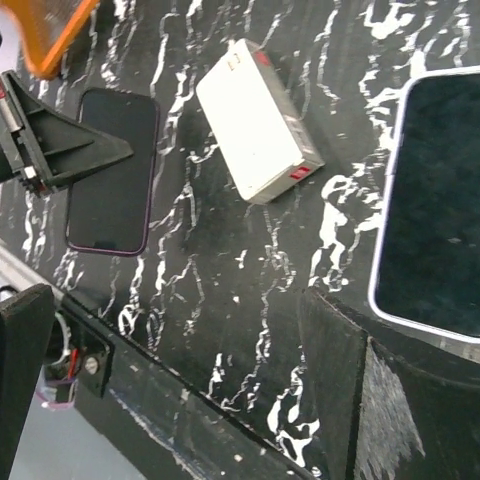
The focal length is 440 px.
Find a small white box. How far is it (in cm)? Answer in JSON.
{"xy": [262, 137], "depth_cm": 30.9}
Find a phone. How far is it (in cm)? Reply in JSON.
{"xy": [477, 110], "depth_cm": 23.6}
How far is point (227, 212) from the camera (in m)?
0.38
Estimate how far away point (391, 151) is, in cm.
27.9
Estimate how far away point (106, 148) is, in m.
0.39
